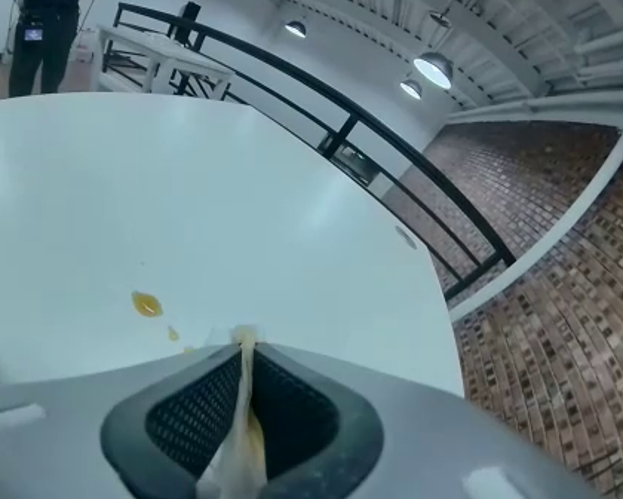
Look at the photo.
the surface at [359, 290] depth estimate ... 22.3cm
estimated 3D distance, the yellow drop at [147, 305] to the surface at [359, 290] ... 18.4cm
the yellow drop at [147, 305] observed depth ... 8.9cm
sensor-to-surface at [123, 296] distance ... 8.3cm
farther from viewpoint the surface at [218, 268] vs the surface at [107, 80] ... the surface at [107, 80]
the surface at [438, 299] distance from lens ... 34.7cm
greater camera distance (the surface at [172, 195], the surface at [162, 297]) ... the surface at [172, 195]
